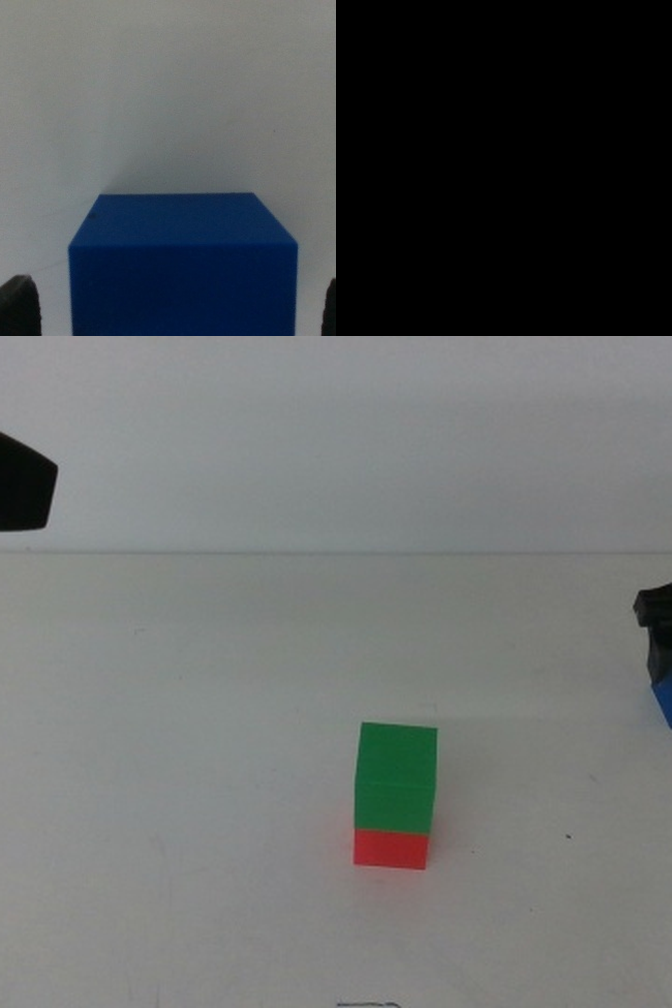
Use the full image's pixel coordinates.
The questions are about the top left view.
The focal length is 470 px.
[INFO] TCP correction for the blue cube at pixel (183,289) (centimeters; positive means right and up): [+0.0, +1.2]
